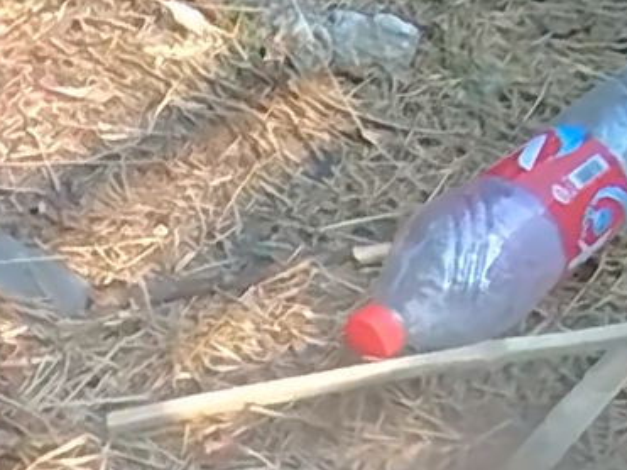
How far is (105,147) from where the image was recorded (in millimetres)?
687

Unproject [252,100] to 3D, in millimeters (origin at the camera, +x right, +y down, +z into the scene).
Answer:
(-46, -102, 749)

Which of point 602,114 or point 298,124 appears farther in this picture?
point 298,124

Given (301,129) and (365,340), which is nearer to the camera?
(365,340)

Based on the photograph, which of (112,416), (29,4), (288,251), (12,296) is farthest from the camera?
(29,4)

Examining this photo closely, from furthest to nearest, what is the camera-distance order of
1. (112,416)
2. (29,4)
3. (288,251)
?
(29,4) > (288,251) > (112,416)

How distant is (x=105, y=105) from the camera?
73.1cm

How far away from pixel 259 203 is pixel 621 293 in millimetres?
246

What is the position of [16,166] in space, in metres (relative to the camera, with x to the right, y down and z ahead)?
(-0.202, -0.047, 0.669)

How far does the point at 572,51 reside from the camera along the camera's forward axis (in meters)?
0.863

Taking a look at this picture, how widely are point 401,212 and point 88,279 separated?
0.206 m

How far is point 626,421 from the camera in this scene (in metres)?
0.545

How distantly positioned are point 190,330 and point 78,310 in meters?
0.065

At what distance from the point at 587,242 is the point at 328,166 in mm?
213

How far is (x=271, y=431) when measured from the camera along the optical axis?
517 millimetres

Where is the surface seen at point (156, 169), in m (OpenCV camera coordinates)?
(-0.109, -0.045, 0.683)

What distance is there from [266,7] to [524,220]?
0.363 metres

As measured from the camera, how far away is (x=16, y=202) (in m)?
0.638

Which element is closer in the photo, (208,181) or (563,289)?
(563,289)

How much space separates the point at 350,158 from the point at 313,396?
0.246 metres

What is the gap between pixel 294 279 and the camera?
1.979 feet

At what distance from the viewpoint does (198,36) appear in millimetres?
785

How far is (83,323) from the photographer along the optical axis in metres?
0.555
